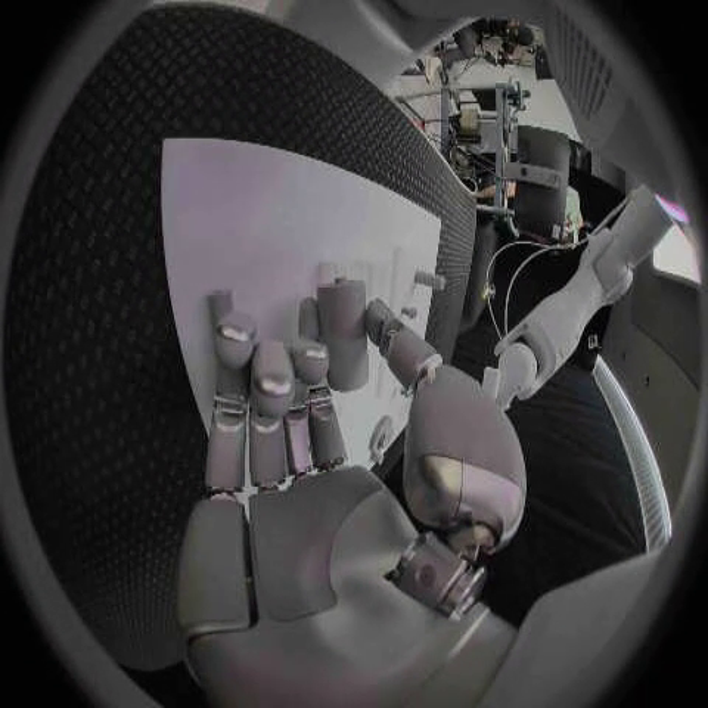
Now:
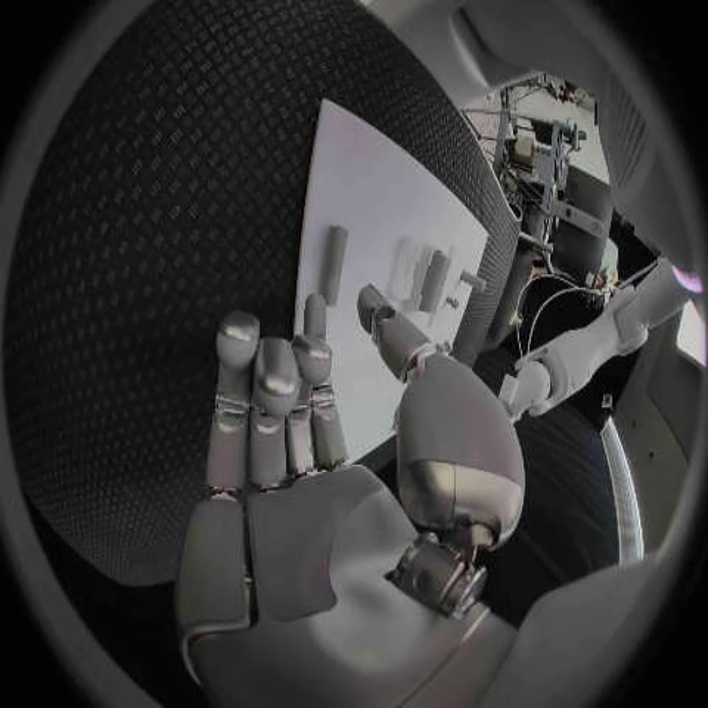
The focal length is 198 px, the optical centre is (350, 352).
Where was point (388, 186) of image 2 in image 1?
[284, 208]
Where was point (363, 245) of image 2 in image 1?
[265, 297]
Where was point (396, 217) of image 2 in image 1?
[305, 243]
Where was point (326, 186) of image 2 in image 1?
[191, 247]
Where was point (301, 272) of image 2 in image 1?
[190, 363]
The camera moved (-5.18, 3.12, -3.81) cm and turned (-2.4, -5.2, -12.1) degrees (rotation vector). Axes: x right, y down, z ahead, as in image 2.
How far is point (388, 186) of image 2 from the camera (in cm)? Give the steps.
Same point in image 1: (284, 208)
Lens distortion: too large to triangulate
Depth by eye ~ 15.7 cm
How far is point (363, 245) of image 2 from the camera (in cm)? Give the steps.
Same point in image 1: (265, 297)
Lens distortion: too large to triangulate
Depth by eye ~ 17.1 cm
